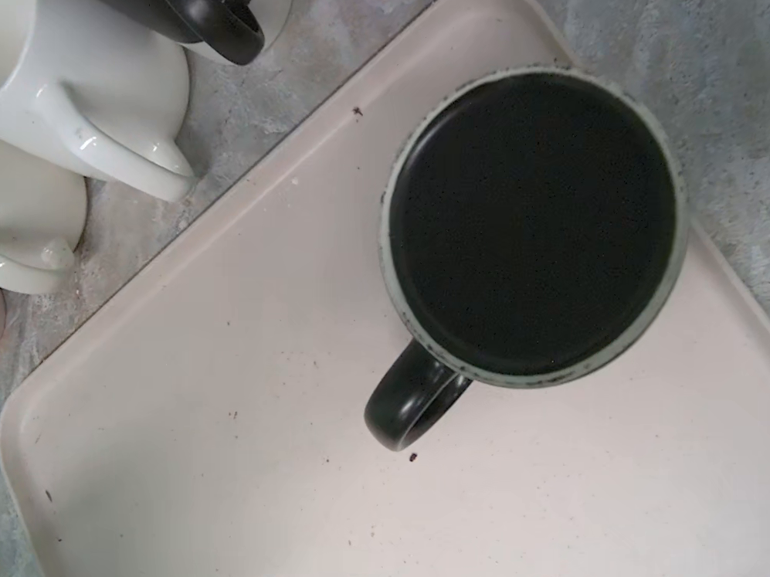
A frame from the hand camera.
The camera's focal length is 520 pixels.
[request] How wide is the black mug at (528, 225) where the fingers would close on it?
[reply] Probably around 7.7 cm.
